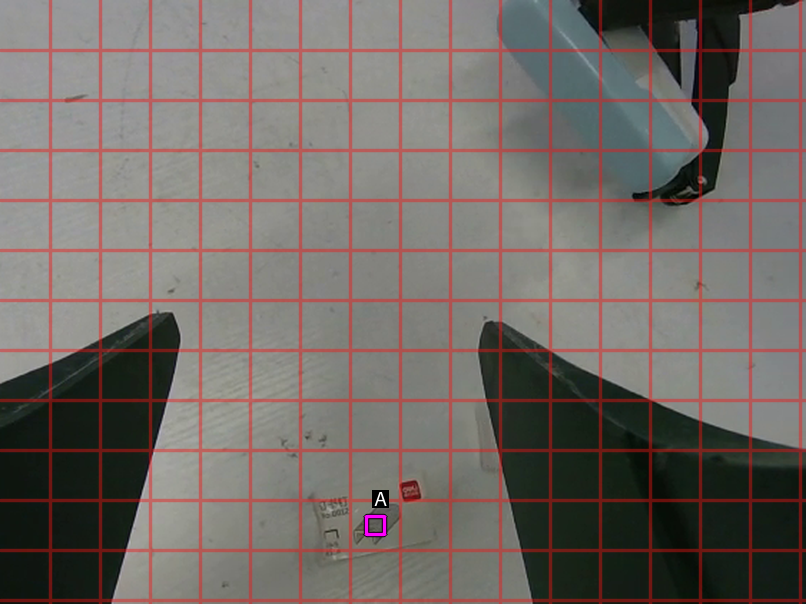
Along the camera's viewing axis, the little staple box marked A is 24.5 cm out.
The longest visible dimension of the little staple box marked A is 4.9 cm.
